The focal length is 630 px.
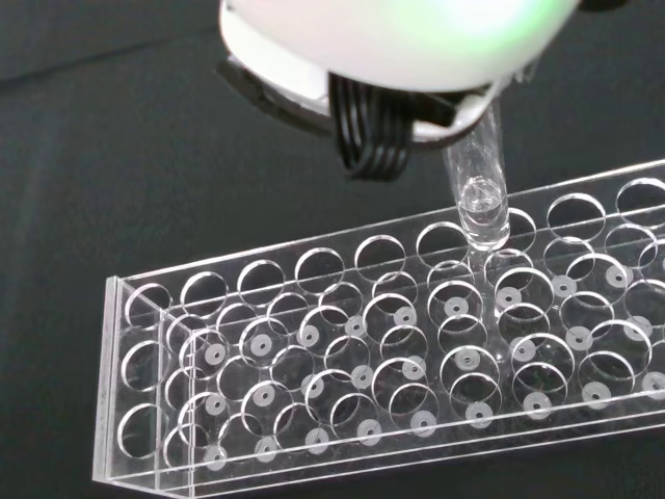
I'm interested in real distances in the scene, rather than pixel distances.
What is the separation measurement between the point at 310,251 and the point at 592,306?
0.124 m

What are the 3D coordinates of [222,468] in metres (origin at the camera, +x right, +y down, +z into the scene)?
(-0.050, 0.098, 0.286)

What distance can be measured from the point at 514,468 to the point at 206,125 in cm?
25.4

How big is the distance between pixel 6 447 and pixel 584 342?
0.282 m

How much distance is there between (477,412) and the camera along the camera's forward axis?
0.270 meters

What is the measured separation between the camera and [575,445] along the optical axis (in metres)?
0.257

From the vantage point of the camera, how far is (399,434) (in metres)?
0.274

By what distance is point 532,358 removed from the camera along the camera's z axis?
0.272m

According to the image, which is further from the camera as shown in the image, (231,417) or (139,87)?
(139,87)

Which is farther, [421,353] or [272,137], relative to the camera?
[272,137]

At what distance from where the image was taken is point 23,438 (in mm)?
323

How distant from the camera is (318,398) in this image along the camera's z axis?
0.287 m

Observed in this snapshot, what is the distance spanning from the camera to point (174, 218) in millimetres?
359

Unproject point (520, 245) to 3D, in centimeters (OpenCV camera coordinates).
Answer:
(8.5, -0.2, 29.4)

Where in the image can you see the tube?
[480, 182]

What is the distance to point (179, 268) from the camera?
0.257m

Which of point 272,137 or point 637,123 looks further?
point 272,137

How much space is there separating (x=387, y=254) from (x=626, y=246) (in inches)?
4.19
